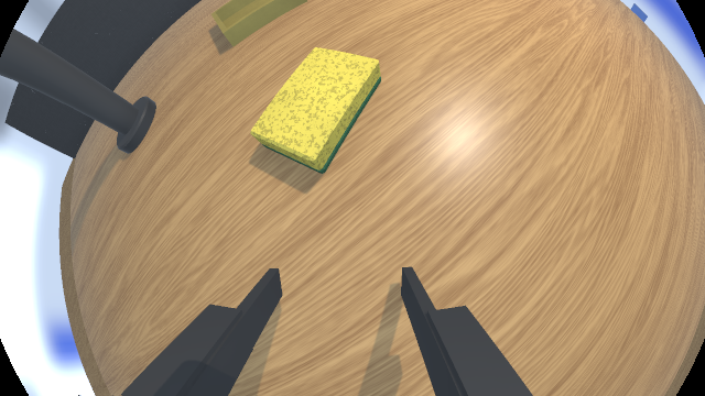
**depth of the tray located at (251, 19)
A) 140 millimeters
B) 218 millimeters**
B) 218 millimeters

**Can you tell how much farther the camera is from the spot at pixel (109, 308) than from the sponge located at (318, 107)?
A) 11 millimeters
B) 45 millimeters
C) 28 millimeters
D) 18 millimeters**
C) 28 millimeters

**Checking: how far is the spot at pixel (291, 261) from my camera right now?
A) 303 millimeters
B) 151 millimeters**
B) 151 millimeters

**between the spot at pixel (224, 230) and the spot at pixel (322, 13) which is further from camera
A) the spot at pixel (322, 13)
B) the spot at pixel (224, 230)**
A) the spot at pixel (322, 13)

**Give the depth of the spot at pixel (274, 237) relative to the camera.
A) 1306 millimeters
B) 319 millimeters
C) 158 millimeters
D) 646 millimeters**
C) 158 millimeters

**What's the distance to the spot at pixel (322, 113) from the camera position?
A) 15 millimeters
B) 69 millimeters
C) 32 millimeters
D) 147 millimeters**
D) 147 millimeters

